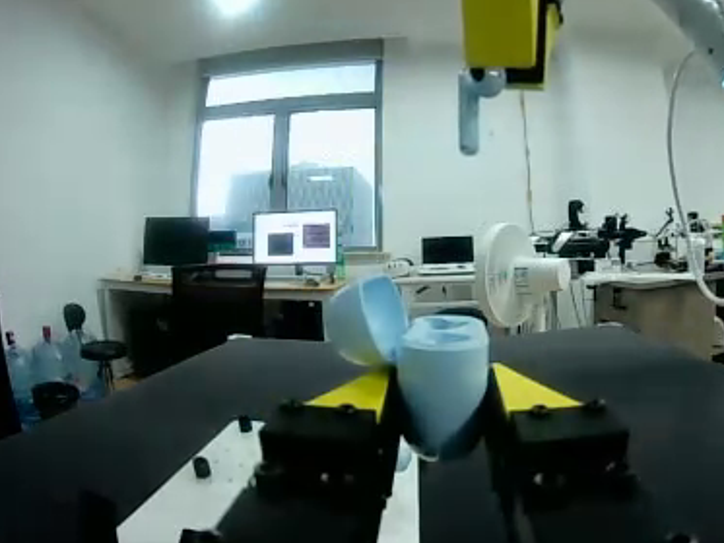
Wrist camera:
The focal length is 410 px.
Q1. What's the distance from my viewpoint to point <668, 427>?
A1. Somewhere near 0.23 metres.

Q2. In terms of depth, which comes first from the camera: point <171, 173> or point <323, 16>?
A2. Point <323, 16>, I think.

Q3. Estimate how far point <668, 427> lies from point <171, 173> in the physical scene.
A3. I'd say 3.47 metres.

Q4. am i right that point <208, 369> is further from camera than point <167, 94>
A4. No.

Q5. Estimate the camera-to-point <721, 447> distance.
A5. Its depth is about 0.18 metres.

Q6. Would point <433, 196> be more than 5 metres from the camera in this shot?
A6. No.

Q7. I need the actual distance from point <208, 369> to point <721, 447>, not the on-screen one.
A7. About 0.55 metres, straight-line.

